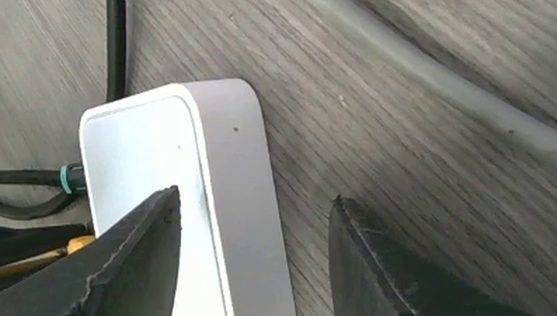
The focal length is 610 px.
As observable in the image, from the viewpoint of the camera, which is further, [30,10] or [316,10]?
[30,10]

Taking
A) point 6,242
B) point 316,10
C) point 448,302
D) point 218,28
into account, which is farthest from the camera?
point 6,242

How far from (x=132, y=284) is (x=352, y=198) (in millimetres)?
68

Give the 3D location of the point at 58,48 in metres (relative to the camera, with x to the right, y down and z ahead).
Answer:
(-0.095, -0.047, 0.256)

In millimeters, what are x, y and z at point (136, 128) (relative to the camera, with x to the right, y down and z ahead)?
(-41, -9, 175)

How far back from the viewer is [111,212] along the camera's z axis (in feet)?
0.640

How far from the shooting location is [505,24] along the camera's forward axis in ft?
0.382

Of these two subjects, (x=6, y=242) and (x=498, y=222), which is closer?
(x=498, y=222)

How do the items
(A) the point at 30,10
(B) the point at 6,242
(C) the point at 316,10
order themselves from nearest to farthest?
(C) the point at 316,10
(B) the point at 6,242
(A) the point at 30,10

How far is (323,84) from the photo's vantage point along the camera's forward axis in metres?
0.152

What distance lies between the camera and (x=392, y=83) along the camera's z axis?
13.7 centimetres

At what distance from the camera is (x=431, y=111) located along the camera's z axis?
0.431ft

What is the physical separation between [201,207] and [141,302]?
0.180ft

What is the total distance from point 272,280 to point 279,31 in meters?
0.067

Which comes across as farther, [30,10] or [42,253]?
[30,10]

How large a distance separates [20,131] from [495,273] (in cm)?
24.7

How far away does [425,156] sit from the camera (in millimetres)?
134

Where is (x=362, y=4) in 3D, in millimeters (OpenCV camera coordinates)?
(19, -35, 139)

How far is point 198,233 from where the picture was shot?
161 mm

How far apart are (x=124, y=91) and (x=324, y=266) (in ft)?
0.334

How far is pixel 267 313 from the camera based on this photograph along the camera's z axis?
163 mm

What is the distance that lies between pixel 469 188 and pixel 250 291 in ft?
0.210

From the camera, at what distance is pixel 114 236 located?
0.363 feet
